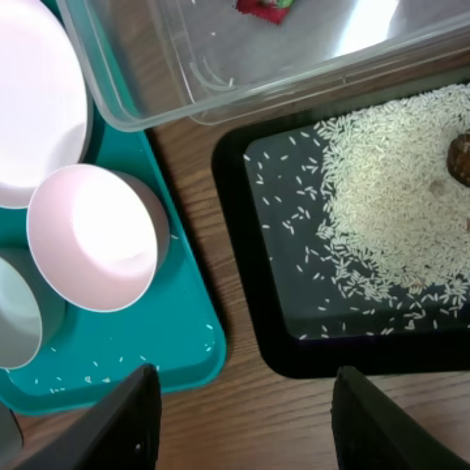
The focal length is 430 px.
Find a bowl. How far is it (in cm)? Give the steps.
Location: (98, 223)
Edges: (30, 204), (156, 267)
Span in pixels = sqrt((156 - 30)^2 + (267 - 204)^2) = 141 px
Actual span: about 11.2 cm
Distance = focal length * actual span / span in pixels = 430 * 11.2 / 141 = 34.2 cm
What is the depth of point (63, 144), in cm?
36.5
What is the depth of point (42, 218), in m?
0.35
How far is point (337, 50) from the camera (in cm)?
28.0
